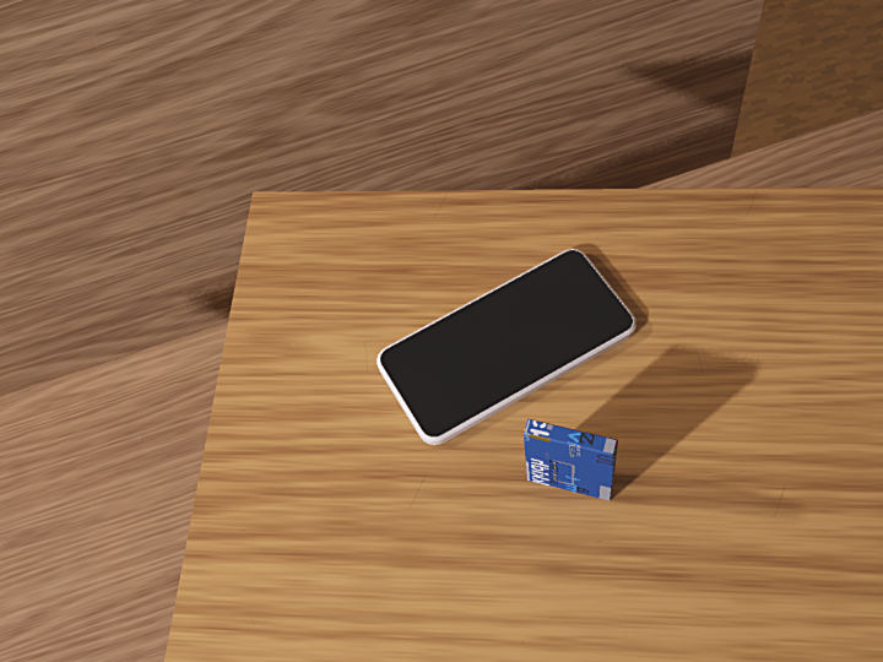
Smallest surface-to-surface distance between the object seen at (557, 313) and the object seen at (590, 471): 1.5in
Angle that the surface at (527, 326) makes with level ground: 0 degrees
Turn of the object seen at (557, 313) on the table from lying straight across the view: 29 degrees
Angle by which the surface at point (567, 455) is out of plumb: 0 degrees
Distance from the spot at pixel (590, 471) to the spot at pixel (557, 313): 4.7in
